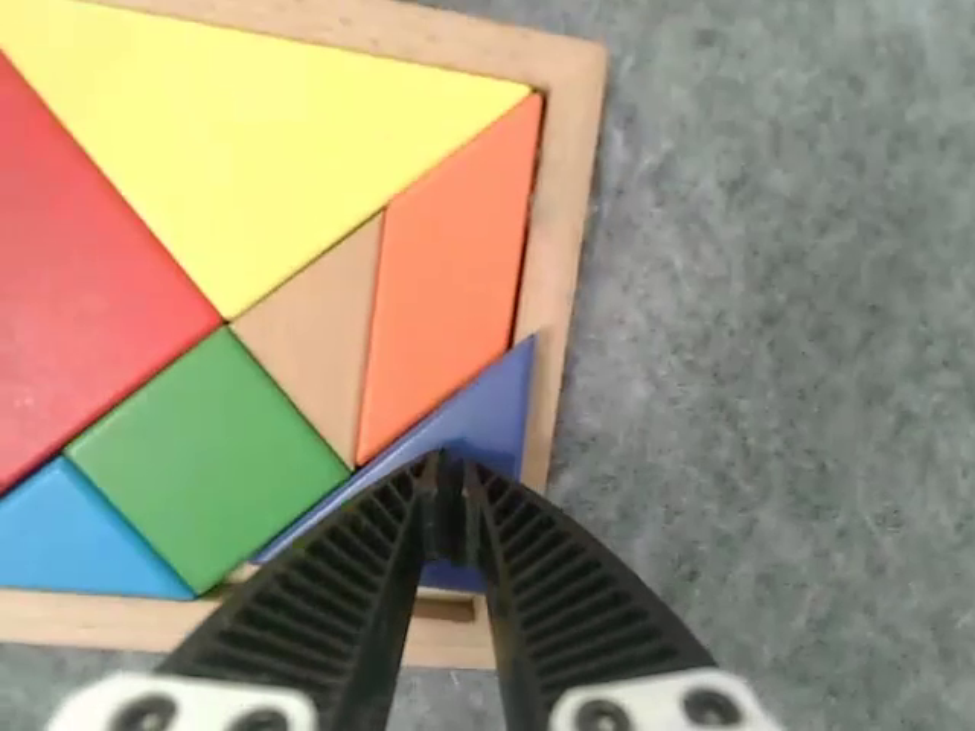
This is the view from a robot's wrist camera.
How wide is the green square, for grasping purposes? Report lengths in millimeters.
About 36 mm
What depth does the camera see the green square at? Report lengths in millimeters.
About 127 mm
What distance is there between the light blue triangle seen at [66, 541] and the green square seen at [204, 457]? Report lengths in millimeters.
About 29 mm
